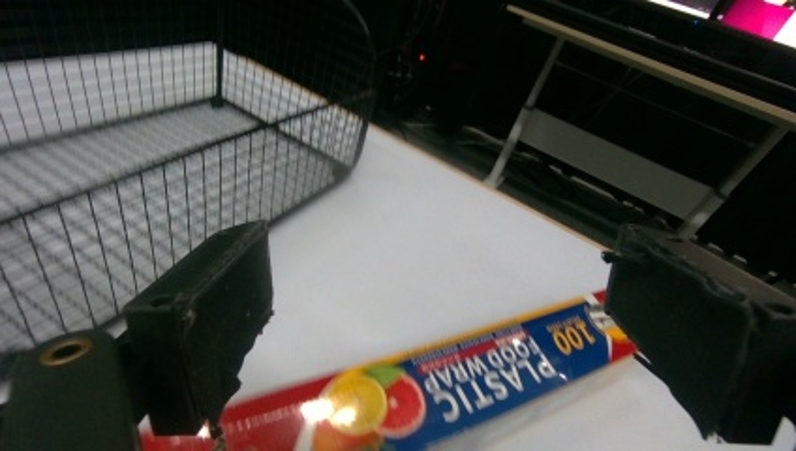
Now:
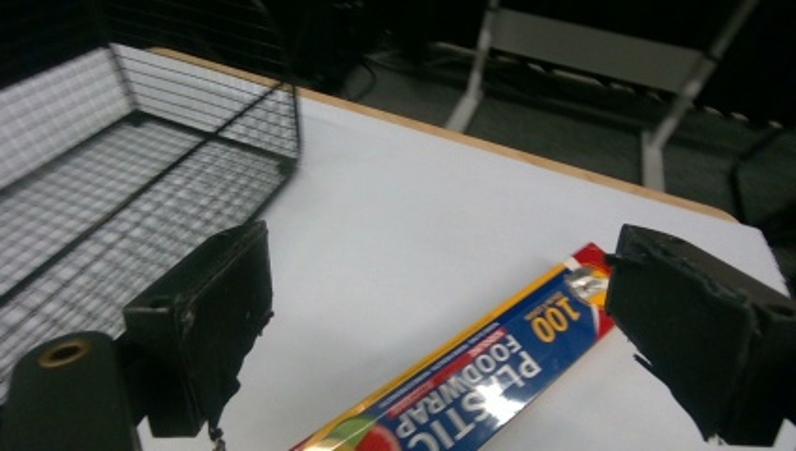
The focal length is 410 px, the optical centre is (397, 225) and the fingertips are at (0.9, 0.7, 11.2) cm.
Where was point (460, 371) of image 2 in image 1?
[485, 354]
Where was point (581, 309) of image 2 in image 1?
[596, 336]
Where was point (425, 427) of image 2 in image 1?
[450, 389]
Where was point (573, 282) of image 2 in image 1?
[591, 313]
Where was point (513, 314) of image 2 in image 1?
[536, 323]
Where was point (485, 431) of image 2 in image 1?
[502, 407]
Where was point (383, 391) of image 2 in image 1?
[416, 352]
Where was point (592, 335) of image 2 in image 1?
[605, 359]
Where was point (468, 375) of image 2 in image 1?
[491, 359]
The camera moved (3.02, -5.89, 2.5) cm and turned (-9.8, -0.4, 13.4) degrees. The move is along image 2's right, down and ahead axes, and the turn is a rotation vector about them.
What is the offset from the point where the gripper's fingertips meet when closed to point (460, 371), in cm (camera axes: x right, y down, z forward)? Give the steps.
Match in image 1: (485, 354)
Lens distortion: small
Corrected for the turn = (485, 354) rotated by (9.8, 0.4, -13.4) degrees = (504, 258)
Shift in y = 258 − 371 = -113 px
Pixels from centre = 258 − 225 = 33 px
Depth = (focal length × move down − pixels from centre × move ahead) ÷ shift = (410 × (-5.89) − 33 × 2.5) ÷ (-113) = (-2414.9 − 82.5) ÷ (-113) = -2497.4 ÷ (-113) = 22.1 cm
Right of the camera = (x − centre x) × depth ÷ focal length = (460 − 397) × 22.1 ÷ 410 = 3.4 cm
Down from the camera = (y − centre y) × depth ÷ focal length = (371 − 225) × 22.1 ÷ 410 = 7.9 cm
From the fingertips = (right, down, depth) − fingertips = (3.4, 7.9, 22.1) − (0.9, 0.7, 11.2) = (2.5, 7.2, 10.9) cm
Between the fingers? no
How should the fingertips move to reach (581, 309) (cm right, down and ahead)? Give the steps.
Match in image 1: (596, 336)
Lens distortion: small
Corrected for the turn = (596, 336) rotated by (9.8, 0.4, -13.4) degrees = (607, 216)
Shift in y = 216 − 309 = -93 px
Pixels from centre = 216 − 225 = -9 px
Depth = (focal length × move down − pixels from centre × move ahead) ÷ shift = (410 × (-5.89) − (-9) × 2.5) ÷ (-93) = (-2414.9 − (-22.5)) ÷ (-93) = -2392.4 ÷ (-93) = 25.7 cm
Right of the camera = (x − centre x) × depth ÷ focal length = (581 − 397) × 25.7 ÷ 410 = 11.5 cm
Down from the camera = (y − centre y) × depth ÷ focal length = (309 − 225) × 25.7 ÷ 410 = 5.3 cm
From the fingertips = (right, down, depth) − fingertips = (11.5, 5.3, 25.7) − (0.9, 0.7, 11.2) = (10.6, 4.6, 14.5) cm
Between the fingers? no
